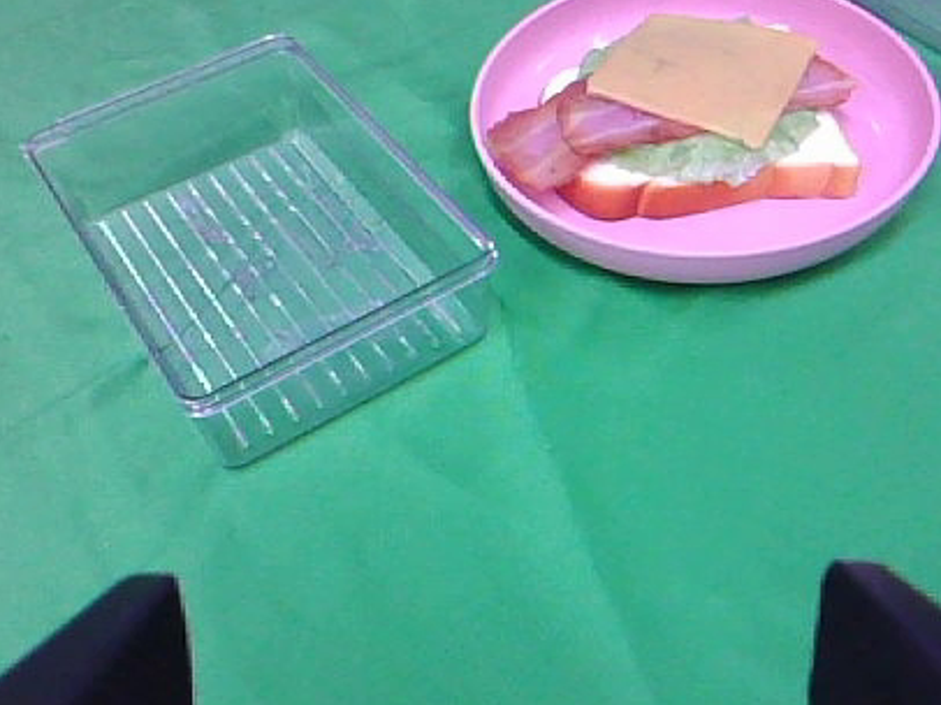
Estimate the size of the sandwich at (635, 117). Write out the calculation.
True size ≈ 15.9 cm
Edges: (493, 126), (840, 105)
Apparent size = √((840 − 493)² + (126 − 105)²) = 348 px
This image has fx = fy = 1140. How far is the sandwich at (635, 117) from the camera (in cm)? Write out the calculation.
Distance from the camera = focal length × true size / apparent size = 1140 × 15.9 / 348 = 52.1 cm
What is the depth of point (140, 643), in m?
0.104
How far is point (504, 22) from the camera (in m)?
0.628
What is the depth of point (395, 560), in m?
0.412
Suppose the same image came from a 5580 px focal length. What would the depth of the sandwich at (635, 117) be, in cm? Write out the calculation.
Distance from the camera = focal length × true size / apparent size = 5580 × 15.9 / 348 = 254.9 cm
